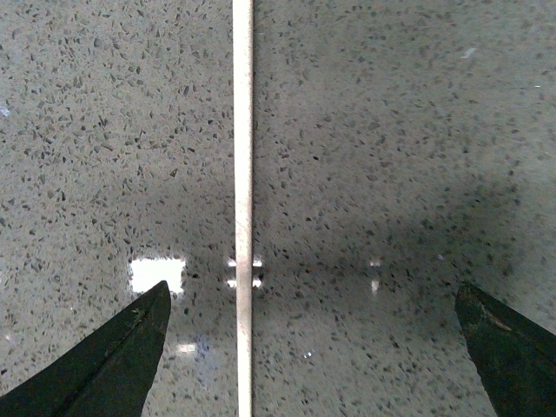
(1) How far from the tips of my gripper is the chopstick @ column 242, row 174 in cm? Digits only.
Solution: 5.2
